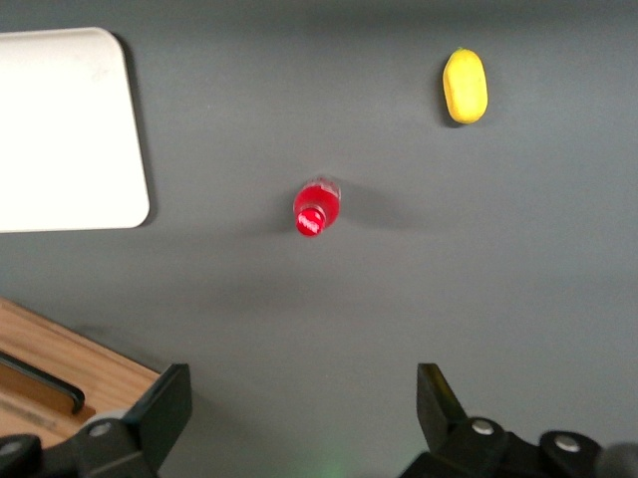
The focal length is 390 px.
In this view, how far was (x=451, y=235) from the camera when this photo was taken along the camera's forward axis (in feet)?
1.79

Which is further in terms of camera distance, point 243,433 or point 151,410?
point 243,433

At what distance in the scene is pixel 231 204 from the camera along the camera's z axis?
0.55 m

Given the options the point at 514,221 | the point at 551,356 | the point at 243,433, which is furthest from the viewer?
the point at 243,433

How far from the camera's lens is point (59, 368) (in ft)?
1.81

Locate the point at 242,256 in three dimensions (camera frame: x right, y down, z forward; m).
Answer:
(-0.121, 0.025, 0.575)

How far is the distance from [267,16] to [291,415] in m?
0.60

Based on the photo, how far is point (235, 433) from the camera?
26.11 inches

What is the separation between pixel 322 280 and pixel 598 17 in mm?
487

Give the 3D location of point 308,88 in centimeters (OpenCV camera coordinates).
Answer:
(-2.0, -20.0, 50.5)

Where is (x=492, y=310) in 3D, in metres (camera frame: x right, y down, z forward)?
(0.254, 0.106, 0.574)

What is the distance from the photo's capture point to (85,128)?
536 millimetres

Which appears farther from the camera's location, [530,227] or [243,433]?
[243,433]

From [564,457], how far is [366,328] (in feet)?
1.70

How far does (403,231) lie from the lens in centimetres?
54.9

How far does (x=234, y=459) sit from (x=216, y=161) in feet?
1.71

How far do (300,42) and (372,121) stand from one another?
137 mm

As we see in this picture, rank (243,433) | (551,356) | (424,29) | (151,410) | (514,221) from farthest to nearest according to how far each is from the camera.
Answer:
1. (243,433)
2. (551,356)
3. (514,221)
4. (424,29)
5. (151,410)

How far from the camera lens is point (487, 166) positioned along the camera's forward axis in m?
0.52

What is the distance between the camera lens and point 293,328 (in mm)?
602

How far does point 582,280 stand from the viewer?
55.4cm

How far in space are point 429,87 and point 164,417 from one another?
0.49 meters

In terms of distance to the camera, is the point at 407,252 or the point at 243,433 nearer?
the point at 407,252
